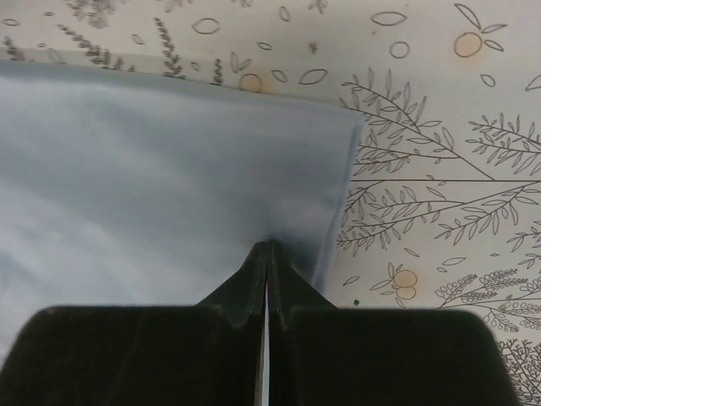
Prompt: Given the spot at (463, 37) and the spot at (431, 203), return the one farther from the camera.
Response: the spot at (431, 203)

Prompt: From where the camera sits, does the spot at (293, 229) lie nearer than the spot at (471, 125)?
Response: no

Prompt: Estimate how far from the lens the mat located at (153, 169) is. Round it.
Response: 0.15 metres

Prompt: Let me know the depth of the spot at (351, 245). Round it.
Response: 0.15 metres

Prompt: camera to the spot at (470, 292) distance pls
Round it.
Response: 0.15 metres

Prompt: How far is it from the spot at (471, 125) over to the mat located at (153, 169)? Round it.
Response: 0.13 metres

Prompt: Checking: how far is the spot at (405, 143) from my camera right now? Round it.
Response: 0.13 metres

